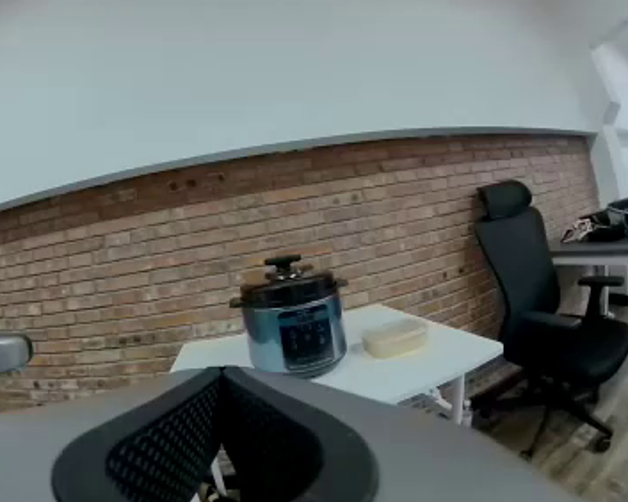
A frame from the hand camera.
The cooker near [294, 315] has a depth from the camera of 56.9cm.
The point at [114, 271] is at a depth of 84.9cm.
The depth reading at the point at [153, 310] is 89.5cm.
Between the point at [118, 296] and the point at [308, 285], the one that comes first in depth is the point at [308, 285].
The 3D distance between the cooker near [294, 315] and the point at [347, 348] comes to 26.7cm.
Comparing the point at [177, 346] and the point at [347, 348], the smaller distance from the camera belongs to the point at [347, 348].
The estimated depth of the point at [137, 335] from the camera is 87.2cm.
